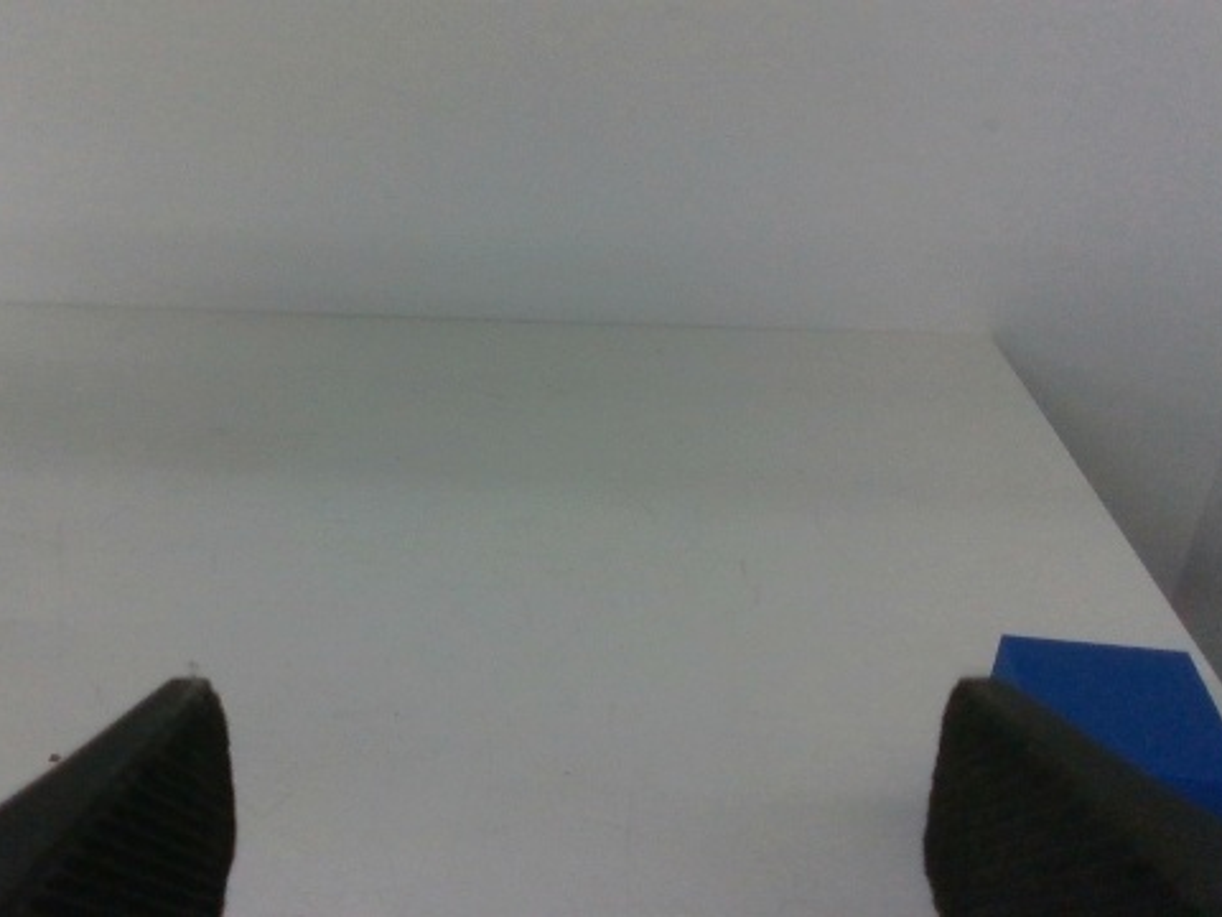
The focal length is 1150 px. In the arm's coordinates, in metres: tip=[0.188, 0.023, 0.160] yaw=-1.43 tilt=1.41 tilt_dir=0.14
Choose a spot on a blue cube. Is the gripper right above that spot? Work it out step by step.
Blue cube: pixel (1126, 727)
Going straight down, the gripper lands: below the image
Error right in the image ≈ 0.143 m
Error up in the image ≈ 0.125 m
Image right, in the arm's axes = (cos(yaw), sin(yaw)) = (cos(-1.43), sin(-1.43)) = (0.140, -0.990)
Image up, in the arm's axes = (-sin(yaw), cos(yaw)) = (0.990, 0.140)
Move = error right · image right + error up · image up = 0.143 · (0.140, -0.990) + 0.125 · (0.990, 0.140) = (0.144, -0.124) m
New position = tip + move = (0.188, 0.023) + (0.144, -0.124) = (0.332, -0.101) m
Length of the move = √(0.144² + (-0.124)²) = 0.190 m
Lined up (within 0.02 m)? 0.190 ≥ 0.02, so no
